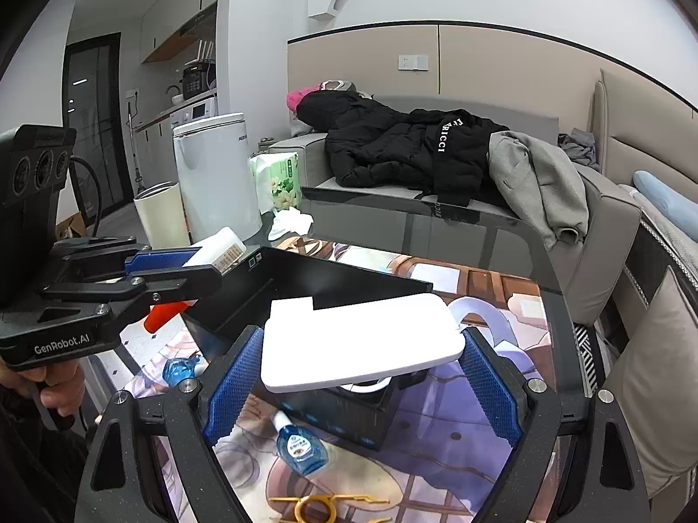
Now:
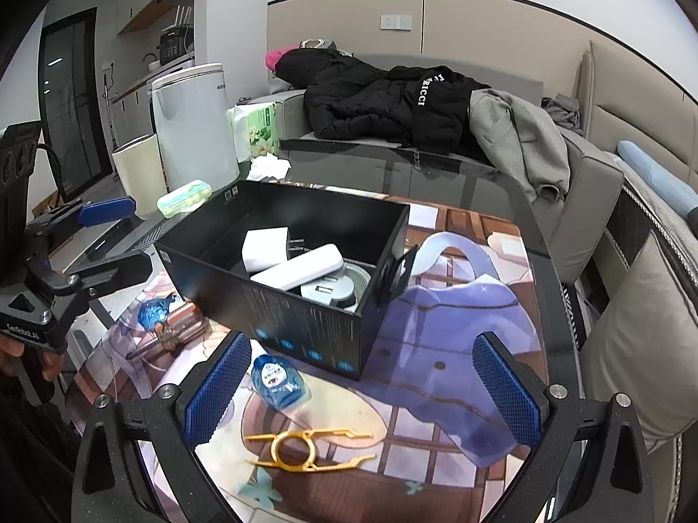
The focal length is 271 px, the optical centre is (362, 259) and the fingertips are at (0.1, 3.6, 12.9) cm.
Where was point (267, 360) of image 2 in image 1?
[293, 431]
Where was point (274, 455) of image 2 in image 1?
[297, 515]
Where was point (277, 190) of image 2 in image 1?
[301, 259]
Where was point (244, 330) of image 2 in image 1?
[269, 399]
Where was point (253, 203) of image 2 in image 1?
[278, 270]
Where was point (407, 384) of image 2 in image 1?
[424, 454]
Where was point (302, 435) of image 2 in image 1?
[324, 499]
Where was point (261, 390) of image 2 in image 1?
[286, 457]
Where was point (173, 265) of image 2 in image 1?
[200, 334]
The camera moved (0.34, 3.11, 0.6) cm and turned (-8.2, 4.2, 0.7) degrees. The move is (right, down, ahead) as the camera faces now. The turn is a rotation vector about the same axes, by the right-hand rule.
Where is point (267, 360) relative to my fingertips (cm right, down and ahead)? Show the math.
Match in image 1: (293, 431)
Lens distortion: too large to triangulate
Estimated depth ≈ 16.2 cm
Right of the camera ≈ -6.3 cm
Down from the camera ≈ 6.7 cm
Offset = (right, down, depth) − fingertips = (-6.3, 6.7, 16.2) − (0.1, 3.6, 12.9) = (-6.4, 3.1, 3.3) cm
Between the fingers? no
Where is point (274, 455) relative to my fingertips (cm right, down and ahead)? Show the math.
Match in image 1: (297, 515)
Lens distortion: too large to triangulate
Estimated depth ≈ 12.2 cm
Right of the camera ≈ -5.2 cm
Down from the camera ≈ 11.6 cm
Offset = (right, down, depth) − fingertips = (-5.2, 11.6, 12.2) − (0.1, 3.6, 12.9) = (-5.3, 8.0, -0.7) cm
Between the fingers? no
